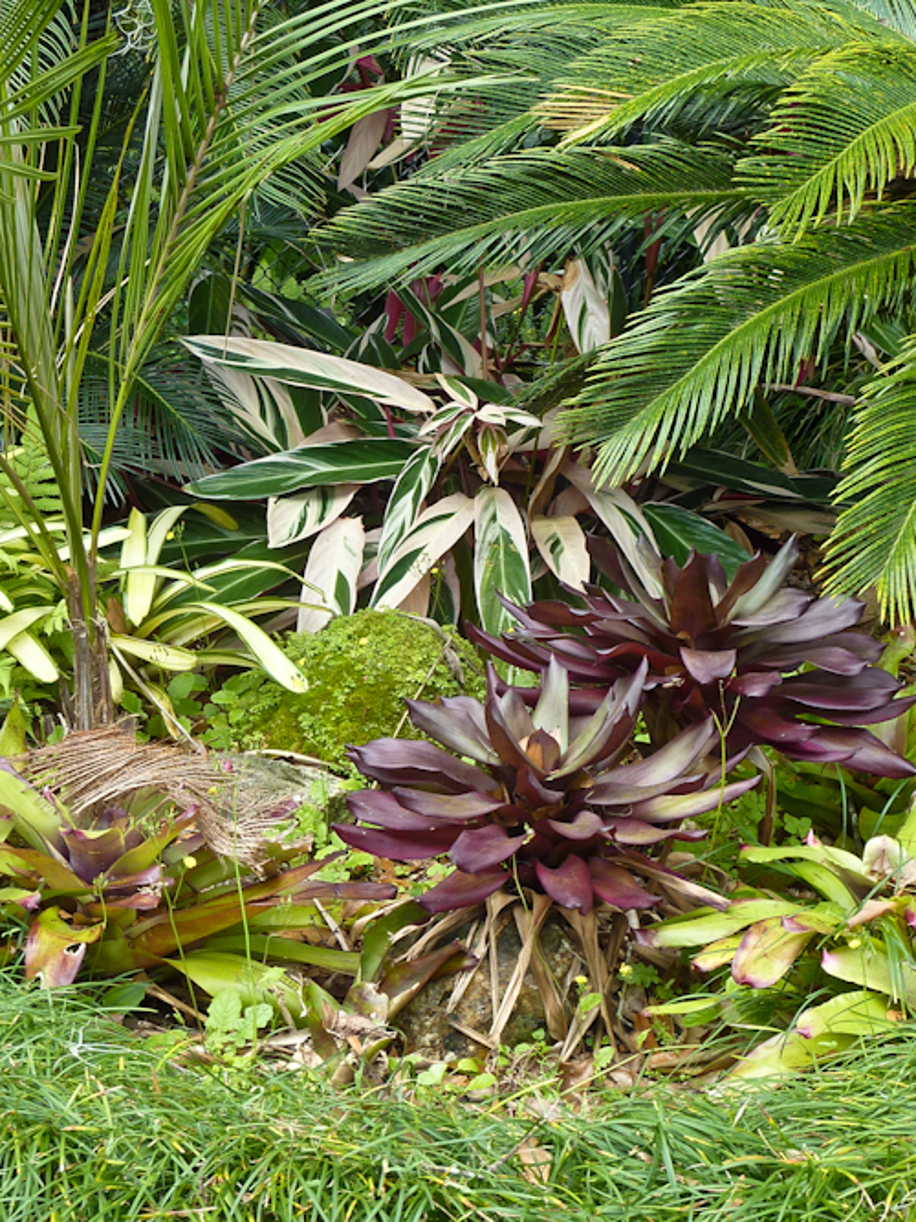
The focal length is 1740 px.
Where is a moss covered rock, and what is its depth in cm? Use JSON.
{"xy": [343, 687], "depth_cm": 274.6}
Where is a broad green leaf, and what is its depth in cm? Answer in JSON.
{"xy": [308, 369], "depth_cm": 317.2}
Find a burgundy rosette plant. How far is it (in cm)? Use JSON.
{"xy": [537, 796], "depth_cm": 208.2}
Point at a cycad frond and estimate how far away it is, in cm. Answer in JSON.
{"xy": [532, 207], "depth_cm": 261.2}
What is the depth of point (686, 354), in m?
2.37
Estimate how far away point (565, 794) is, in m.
2.12
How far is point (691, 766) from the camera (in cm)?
217.0
